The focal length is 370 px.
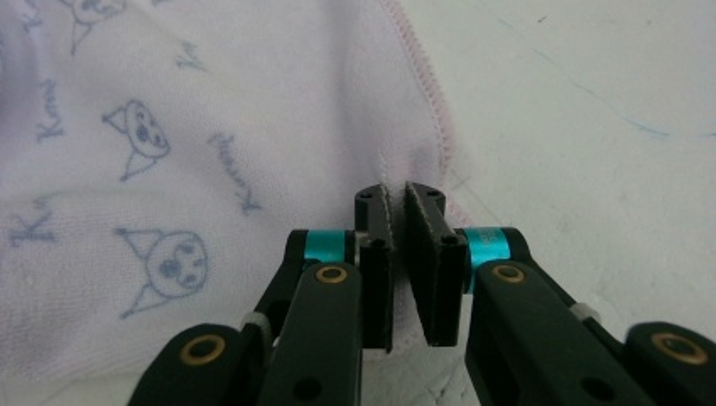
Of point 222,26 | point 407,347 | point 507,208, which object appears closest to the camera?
point 407,347

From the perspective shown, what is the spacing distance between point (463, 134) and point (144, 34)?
0.119 metres

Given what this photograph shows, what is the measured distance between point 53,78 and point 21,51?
2.1cm

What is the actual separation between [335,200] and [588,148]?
9.1 cm

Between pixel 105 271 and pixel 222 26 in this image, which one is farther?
pixel 222 26

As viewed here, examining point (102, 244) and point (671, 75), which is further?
point (671, 75)

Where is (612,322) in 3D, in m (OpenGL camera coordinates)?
(0.073, -0.034, -0.104)

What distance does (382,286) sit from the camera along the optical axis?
76mm

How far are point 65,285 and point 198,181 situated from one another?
0.042 meters

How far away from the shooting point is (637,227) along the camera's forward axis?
11.5 cm

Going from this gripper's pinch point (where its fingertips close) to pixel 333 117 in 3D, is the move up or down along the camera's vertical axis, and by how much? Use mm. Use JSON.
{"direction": "up", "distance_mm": 35}

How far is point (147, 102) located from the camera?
0.116 m

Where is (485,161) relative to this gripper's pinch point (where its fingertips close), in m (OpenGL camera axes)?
(0.034, 0.022, -0.011)

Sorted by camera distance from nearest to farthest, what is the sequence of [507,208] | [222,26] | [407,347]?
1. [407,347]
2. [507,208]
3. [222,26]

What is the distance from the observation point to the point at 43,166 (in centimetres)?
11.0

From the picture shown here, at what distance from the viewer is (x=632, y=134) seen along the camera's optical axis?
0.416 feet

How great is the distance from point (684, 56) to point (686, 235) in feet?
0.241

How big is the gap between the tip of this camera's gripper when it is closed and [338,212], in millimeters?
20

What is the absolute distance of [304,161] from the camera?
10.4 cm

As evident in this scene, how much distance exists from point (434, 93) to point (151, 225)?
0.096m

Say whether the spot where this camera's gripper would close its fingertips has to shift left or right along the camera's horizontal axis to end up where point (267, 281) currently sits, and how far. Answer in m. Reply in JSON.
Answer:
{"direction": "left", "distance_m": 0.032}

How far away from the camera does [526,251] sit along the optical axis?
77 mm

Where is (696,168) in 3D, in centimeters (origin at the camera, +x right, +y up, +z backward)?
(11.3, 1.2, -12.1)

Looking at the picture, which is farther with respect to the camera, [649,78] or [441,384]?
[649,78]

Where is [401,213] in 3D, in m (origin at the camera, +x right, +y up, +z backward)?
(0.012, -0.003, -0.097)

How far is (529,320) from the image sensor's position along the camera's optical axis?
58 millimetres

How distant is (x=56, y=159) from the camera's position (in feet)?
0.366
